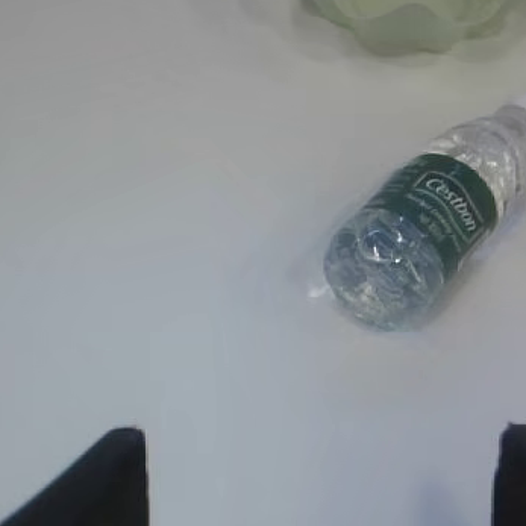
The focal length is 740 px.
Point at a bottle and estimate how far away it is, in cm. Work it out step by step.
Pixel: (394, 255)
Edges: (398, 168), (485, 237)
Size in the image = sqrt((485 - 398)^2 + (237 - 168)^2) = 111 px
Real size ≈ 5.8 cm
Distance = focal length * real size / size in the image = 740 * 5.8 / 111 = 38.7 cm
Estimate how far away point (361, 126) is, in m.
0.497
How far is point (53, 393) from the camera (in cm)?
37.4
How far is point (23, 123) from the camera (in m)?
0.496
